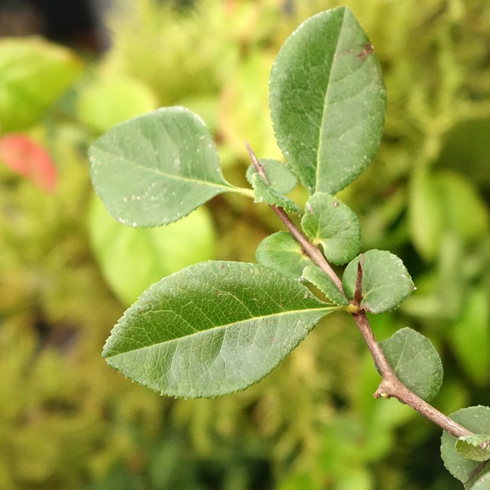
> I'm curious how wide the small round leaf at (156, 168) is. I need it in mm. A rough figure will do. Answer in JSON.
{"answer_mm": 21}
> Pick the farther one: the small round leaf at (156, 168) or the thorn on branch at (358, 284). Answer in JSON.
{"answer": "small round leaf"}
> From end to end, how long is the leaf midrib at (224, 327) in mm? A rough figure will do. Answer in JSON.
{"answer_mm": 39}
